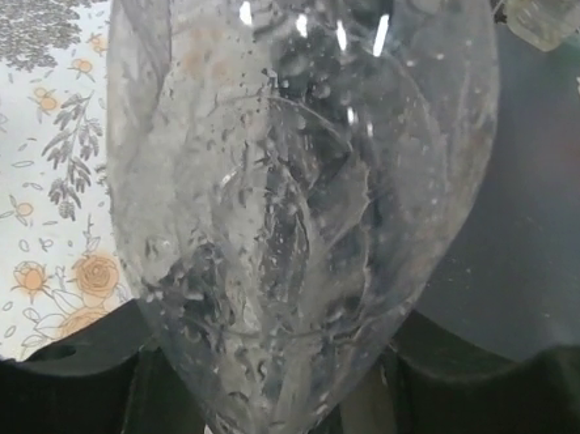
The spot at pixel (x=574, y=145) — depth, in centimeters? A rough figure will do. Roughly 64 centimeters from the viewpoint.
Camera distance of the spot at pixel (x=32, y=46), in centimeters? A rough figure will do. 39 centimeters or so.
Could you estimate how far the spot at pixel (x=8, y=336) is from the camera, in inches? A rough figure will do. Approximately 12 inches.
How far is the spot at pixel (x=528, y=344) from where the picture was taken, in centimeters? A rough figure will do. Estimated at 45 centimeters.
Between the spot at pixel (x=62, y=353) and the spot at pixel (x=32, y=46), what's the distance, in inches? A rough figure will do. My estimate is 15 inches.
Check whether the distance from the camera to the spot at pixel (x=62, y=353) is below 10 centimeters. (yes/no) yes
